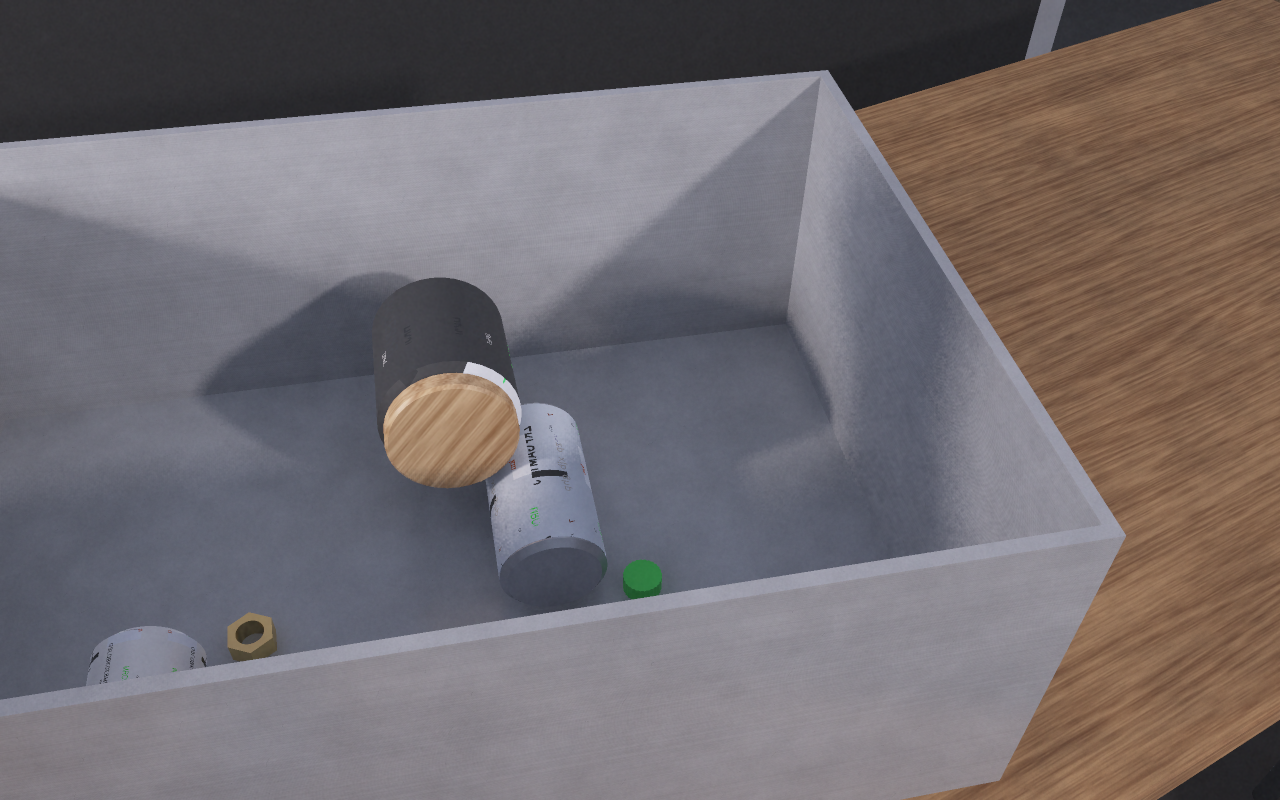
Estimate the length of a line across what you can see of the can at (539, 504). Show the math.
Real size: about 6.3 cm
Opposite edges: (490, 511), (592, 497)
Size in the image = sqrt((592 - 490)^2 + (511 - 497)^2) = 103 px
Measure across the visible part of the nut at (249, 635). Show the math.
Real size: about 2.9 cm
Opposite edges: (228, 639), (275, 632)
Size in the image = sqrt((275 - 228)^2 + (639 - 632)^2) = 48 px
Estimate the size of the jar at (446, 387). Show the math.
Real size: about 13.7 cm
Opposite edges: (440, 278), (453, 487)
Size in the image = sqrt((453 - 440)^2 + (487 - 278)^2) = 209 px
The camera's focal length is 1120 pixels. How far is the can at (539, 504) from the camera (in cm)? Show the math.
Depth = focal length * real size / size in the image = 1120 * 6.3 / 103 = 68.5 cm
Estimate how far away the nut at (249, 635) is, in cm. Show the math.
Depth = focal length * real size / size in the image = 1120 * 2.9 / 48 = 67.7 cm
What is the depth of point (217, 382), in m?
0.82
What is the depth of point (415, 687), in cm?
44.4
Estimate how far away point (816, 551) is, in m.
0.73
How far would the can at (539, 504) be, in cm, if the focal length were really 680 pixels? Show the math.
Depth = focal length * real size / size in the image = 680 * 6.3 / 103 = 41.6 cm
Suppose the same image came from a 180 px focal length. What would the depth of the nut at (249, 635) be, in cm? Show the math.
Depth = focal length * real size / size in the image = 180 * 2.9 / 48 = 10.9 cm
